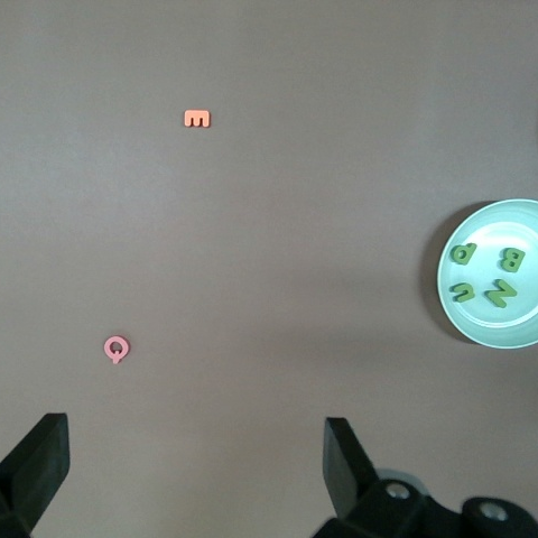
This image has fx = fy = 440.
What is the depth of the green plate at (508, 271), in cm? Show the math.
Real span ≈ 19.8 cm
Opposite edges: (508, 200), (508, 348)
Apparent span = 348 - 200 = 148 px
Distance from the camera = focal length * real span / apparent span = 440 * 19.8 / 148 = 58.9 cm
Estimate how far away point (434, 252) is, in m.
0.589
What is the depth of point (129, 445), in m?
0.624
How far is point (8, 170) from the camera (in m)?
0.577
